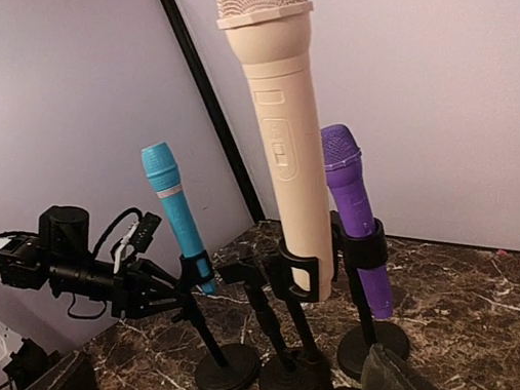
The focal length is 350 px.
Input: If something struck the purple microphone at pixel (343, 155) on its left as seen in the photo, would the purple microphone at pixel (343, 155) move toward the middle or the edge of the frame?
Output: the edge
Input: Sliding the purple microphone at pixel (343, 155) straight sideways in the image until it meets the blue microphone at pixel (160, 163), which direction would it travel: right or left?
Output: left
